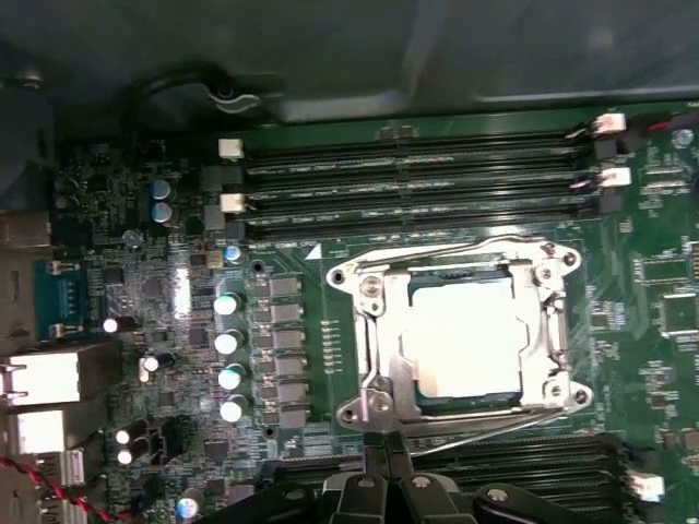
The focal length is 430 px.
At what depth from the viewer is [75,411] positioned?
151 millimetres

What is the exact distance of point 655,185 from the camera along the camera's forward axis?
6.99 inches

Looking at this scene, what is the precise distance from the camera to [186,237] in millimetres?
174

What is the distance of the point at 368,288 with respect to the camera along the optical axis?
16.8 cm

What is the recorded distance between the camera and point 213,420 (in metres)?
0.17

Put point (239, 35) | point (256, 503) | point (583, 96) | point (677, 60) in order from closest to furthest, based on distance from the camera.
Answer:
point (256, 503), point (239, 35), point (677, 60), point (583, 96)

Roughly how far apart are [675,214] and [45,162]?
0.774 ft

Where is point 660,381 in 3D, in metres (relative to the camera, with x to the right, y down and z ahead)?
(0.127, 0.047, 0.175)

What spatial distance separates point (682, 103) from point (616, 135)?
0.05 metres

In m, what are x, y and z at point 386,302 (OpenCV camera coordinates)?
(0.014, 0.014, 0.168)

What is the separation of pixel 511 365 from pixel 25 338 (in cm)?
18.1

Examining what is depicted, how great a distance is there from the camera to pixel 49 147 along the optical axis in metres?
0.14

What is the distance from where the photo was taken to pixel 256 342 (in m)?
0.17

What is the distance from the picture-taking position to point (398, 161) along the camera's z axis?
0.17 m

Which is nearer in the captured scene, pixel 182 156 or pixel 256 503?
pixel 256 503

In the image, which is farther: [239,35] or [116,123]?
[116,123]

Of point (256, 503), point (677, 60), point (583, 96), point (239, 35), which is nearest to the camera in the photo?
point (256, 503)

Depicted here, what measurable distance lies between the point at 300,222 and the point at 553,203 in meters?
0.10

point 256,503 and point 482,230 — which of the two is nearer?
point 256,503

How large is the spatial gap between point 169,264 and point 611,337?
0.598ft

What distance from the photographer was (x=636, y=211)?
17.7 cm

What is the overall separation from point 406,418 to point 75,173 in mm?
165

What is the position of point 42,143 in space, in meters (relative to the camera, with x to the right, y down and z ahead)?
(-0.097, -0.039, 0.134)
